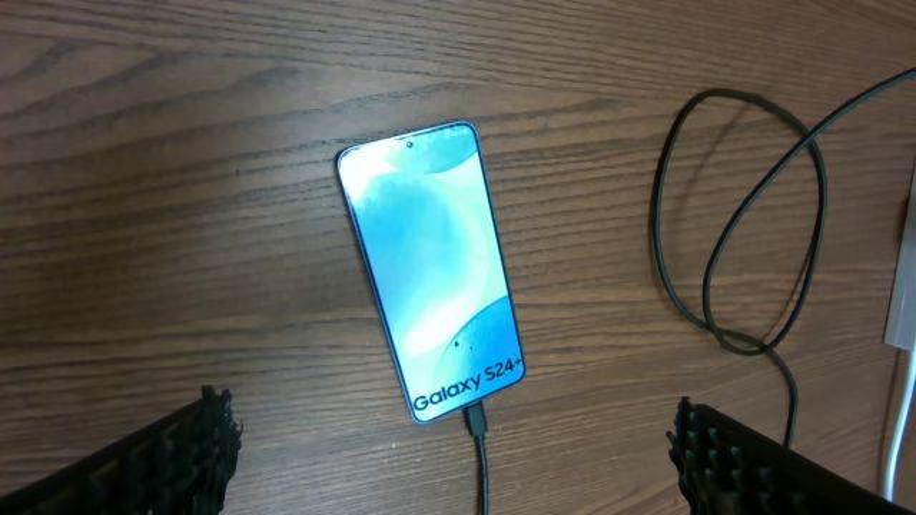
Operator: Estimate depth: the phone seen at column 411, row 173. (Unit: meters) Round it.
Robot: 0.24m.
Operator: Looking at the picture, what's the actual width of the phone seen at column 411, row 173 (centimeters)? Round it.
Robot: 7cm.
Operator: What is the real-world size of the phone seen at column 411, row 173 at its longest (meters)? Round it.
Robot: 0.16m.
